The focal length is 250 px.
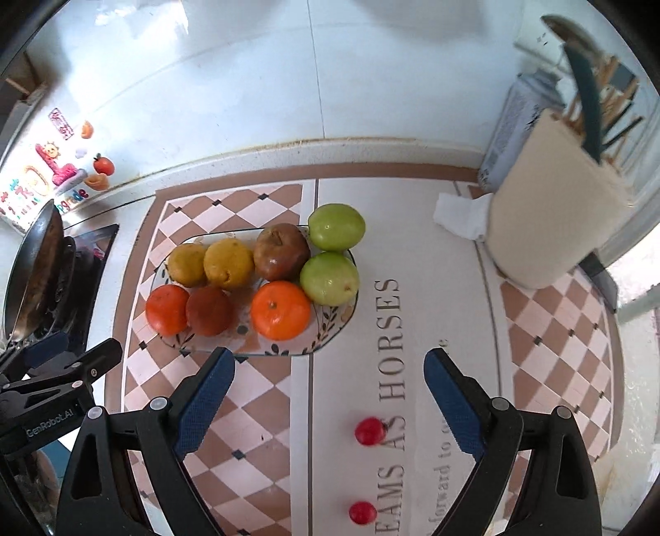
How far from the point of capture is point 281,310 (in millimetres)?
239

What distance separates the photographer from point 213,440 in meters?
0.24

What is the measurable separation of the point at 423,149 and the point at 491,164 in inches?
4.53

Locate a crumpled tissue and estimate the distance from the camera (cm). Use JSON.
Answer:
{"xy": [462, 217], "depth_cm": 32.1}

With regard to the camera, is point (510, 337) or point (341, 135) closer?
point (510, 337)

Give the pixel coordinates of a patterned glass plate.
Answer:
(330, 336)

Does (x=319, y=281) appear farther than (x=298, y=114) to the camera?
No

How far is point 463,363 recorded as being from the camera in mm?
254

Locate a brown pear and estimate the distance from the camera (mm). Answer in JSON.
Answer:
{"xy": [281, 252], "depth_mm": 257}

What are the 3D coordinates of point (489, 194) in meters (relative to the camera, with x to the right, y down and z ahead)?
(0.229, -0.121, 0.295)

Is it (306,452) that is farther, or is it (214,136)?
(214,136)

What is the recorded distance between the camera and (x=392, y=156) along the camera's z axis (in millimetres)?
372

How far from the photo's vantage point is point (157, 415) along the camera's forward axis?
62mm

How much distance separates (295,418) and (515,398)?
26.7 cm

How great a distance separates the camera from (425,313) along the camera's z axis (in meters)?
0.28

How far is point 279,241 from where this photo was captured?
26.2 cm

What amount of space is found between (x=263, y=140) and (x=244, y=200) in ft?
0.34

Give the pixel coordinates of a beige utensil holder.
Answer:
[553, 206]

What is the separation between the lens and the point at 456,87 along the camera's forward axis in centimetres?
24.6

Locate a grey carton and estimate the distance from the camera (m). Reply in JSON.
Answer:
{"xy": [516, 124], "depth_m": 0.220}

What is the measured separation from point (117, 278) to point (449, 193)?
0.58 metres

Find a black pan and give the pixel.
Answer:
(37, 268)

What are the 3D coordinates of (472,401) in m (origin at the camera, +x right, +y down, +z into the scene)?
(0.050, 0.042, 0.071)
